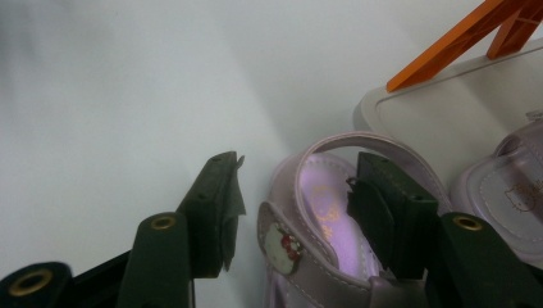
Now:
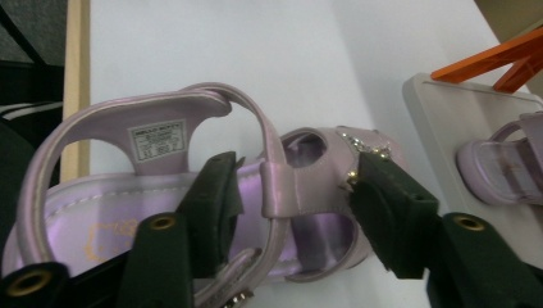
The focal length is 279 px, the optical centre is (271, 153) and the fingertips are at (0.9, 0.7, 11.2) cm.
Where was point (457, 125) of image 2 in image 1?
[447, 140]
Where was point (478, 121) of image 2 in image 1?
[476, 117]
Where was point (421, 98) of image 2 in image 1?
[379, 129]
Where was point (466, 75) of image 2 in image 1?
[437, 66]
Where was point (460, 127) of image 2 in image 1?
[452, 142]
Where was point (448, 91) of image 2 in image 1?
[420, 95]
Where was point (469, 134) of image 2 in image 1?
[468, 147]
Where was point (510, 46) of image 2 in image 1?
[480, 17]
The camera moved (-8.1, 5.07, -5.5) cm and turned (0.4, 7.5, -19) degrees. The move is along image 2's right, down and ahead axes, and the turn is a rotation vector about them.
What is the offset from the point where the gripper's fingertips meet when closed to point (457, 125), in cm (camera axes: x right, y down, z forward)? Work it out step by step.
Match in image 1: (447, 140)
Lens distortion: small
Without the rotation = (447, 140) rotated by (-0.4, -7.5, 19) degrees = (395, 191)
Disparity in y = 191 - 125 = 66 px
Pixels from centre = 191 - 153 = 38 px
Depth = (focal length × move down - pixels from centre × move ahead) / disparity = (279 × 5.07 - 38 × (-5.5)) / 66 = (1414.53 - (-209)) / 66 = 1623.53 / 66 = 24.6 cm
Right of the camera ≈ 16.6 cm
Down from the camera ≈ -2.5 cm
From the fingertips = (right, down, depth) - fingertips = (16.6, -2.5, 24.6) - (0.9, 0.7, 11.2) = (15.7, -3.2, 13.4) cm
Between the fingers? no
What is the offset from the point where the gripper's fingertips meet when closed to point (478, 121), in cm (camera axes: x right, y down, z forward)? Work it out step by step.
Match in image 1: (476, 117)
Lens distortion: small
Without the rotation = (476, 117) rotated by (-0.4, -7.5, 19) degrees = (425, 179)
Disparity in y = 179 - 121 = 58 px
Pixels from centre = 179 - 153 = 26 px
Depth = (focal length × move down - pixels from centre × move ahead) / disparity = (279 × 5.07 - 26 × (-5.5)) / 58 = (1414.53 - (-143)) / 58 = 1557.53 / 58 = 26.9 cm
Right of the camera ≈ 20.1 cm
Down from the camera ≈ -3.1 cm
From the fingertips = (right, down, depth) - fingertips = (20.1, -3.1, 26.9) - (0.9, 0.7, 11.2) = (19.2, -3.8, 15.7) cm
Between the fingers? no
